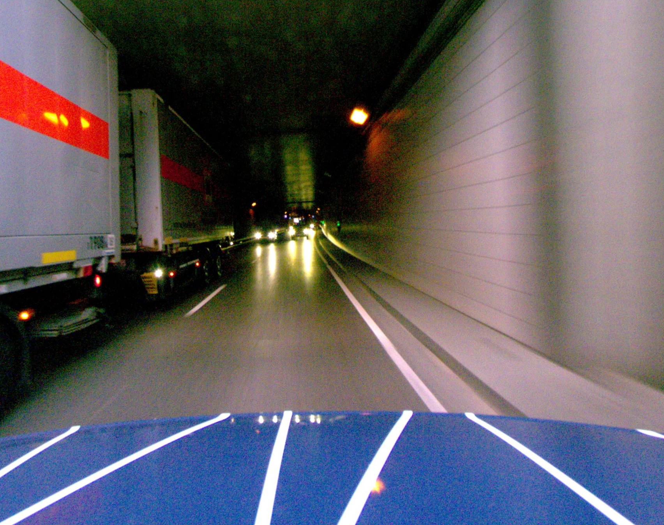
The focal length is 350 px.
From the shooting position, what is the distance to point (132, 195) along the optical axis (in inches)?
218

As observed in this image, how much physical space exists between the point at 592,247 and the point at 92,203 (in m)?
4.76

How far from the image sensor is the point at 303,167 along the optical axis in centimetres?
1947

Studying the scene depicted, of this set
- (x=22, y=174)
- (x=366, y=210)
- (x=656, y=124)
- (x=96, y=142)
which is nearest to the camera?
(x=656, y=124)

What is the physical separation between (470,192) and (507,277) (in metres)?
1.24

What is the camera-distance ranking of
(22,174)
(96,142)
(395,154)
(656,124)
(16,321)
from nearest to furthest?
(656,124), (22,174), (16,321), (96,142), (395,154)

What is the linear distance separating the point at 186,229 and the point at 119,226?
5.69 ft

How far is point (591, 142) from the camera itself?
2902 millimetres

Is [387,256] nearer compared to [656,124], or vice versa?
[656,124]

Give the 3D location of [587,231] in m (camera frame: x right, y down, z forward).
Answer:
(1.97, -0.26, 3.06)

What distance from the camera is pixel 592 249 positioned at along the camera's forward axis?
3.06 meters

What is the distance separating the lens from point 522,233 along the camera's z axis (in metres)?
3.87

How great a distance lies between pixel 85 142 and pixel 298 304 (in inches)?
196

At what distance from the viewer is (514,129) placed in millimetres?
3775

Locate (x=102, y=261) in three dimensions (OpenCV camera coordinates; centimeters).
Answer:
(-276, 0, 394)

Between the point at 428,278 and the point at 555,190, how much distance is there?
354 centimetres

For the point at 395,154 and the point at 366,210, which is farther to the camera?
the point at 366,210

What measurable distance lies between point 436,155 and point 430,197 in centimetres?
75

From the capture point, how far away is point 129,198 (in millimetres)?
5557

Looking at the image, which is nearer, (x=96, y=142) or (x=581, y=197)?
(x=581, y=197)

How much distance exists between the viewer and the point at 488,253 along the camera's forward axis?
4592 mm

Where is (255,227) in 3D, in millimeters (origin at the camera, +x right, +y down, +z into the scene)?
(-10072, -4467, 44582)

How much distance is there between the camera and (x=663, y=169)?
245 cm
